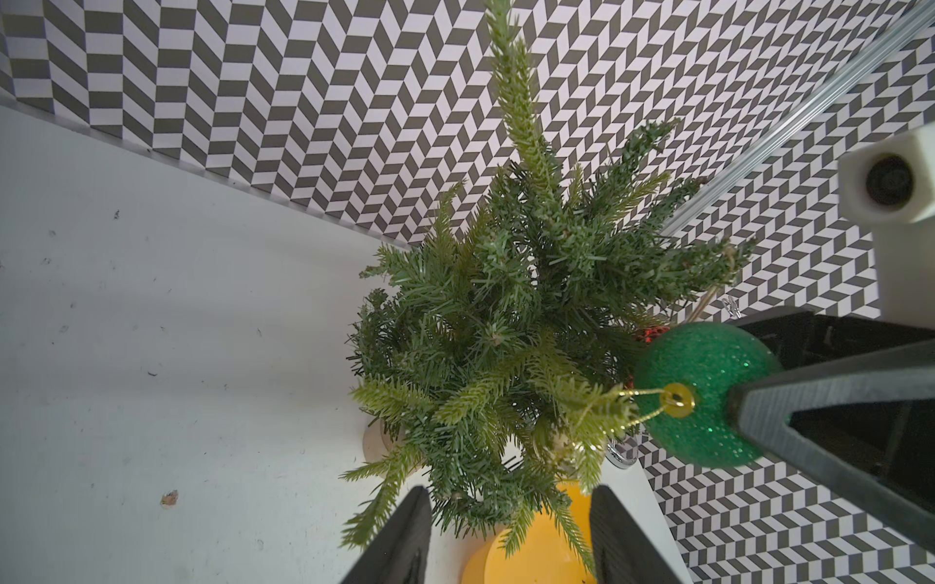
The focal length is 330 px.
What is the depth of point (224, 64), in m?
0.356
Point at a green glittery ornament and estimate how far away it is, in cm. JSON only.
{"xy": [706, 355], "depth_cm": 12.4}
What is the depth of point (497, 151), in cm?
52.5
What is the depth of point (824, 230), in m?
0.615
